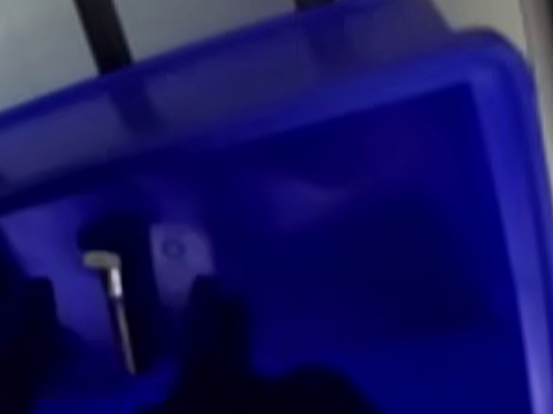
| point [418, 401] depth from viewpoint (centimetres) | 17 |
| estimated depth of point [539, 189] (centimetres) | 9 |
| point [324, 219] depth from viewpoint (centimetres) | 17 |
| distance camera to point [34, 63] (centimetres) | 17 |
